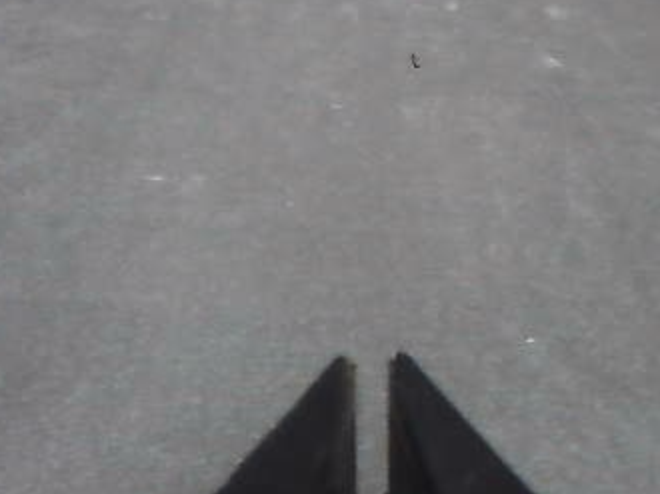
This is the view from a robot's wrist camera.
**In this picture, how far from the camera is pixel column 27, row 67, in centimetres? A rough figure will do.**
43 centimetres

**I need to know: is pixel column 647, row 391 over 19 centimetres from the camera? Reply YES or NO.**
YES

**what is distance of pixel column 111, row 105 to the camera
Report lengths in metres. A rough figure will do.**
0.41 metres

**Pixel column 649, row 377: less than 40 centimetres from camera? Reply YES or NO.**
YES

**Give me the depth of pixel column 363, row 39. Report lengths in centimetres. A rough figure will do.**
49 centimetres

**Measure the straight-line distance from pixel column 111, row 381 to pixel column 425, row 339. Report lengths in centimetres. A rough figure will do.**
10 centimetres

